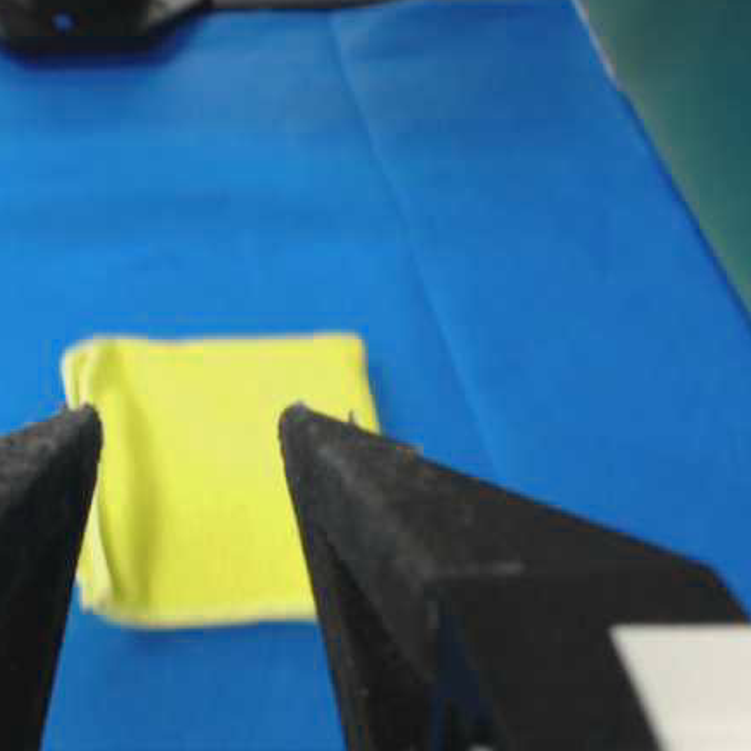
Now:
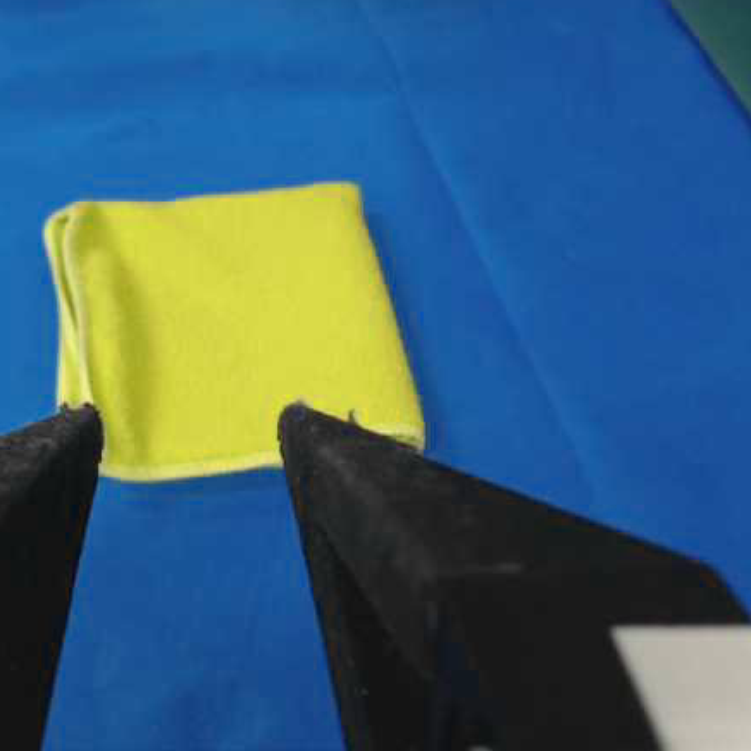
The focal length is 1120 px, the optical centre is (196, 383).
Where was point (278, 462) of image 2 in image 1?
[272, 616]
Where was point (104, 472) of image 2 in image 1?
[108, 617]
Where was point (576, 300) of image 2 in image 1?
[561, 467]
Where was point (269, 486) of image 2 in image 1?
[269, 635]
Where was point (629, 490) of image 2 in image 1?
hidden
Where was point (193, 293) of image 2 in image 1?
[201, 437]
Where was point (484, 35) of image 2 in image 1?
[488, 189]
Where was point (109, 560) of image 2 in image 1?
[107, 704]
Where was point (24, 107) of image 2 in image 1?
[48, 231]
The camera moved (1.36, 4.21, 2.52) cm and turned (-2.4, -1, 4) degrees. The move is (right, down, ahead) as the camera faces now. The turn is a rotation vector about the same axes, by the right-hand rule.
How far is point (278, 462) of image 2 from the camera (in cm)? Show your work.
Match in image 1: (272, 616)
Lens distortion: small
Without the rotation = (272, 616) rotated by (2.4, 1, -4) degrees = (305, 561)
Parallax in y = 561 - 462 = 99 px
Pixels from centre = 561 - 383 = 178 px
Depth = (focal length · move down - pixels from centre · move ahead) / parallax = (1120 · 4.21 - 178 · 2.52) / 99 = (4715.2 - 448.56) / 99 = 4266.64 / 99 = 43.1 cm
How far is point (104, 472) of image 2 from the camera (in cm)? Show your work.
Match in image 1: (108, 617)
Lens distortion: small
Without the rotation = (108, 617) rotated by (2.4, 1, -4) degrees = (143, 573)
Parallax in y = 573 - 472 = 101 px
Pixels from centre = 573 - 383 = 190 px
Depth = (focal length · move down - pixels from centre · move ahead) / parallax = (1120 · 4.21 - 190 · 2.52) / 101 = (4715.2 - 478.8) / 101 = 4236.4 / 101 = 41.9 cm
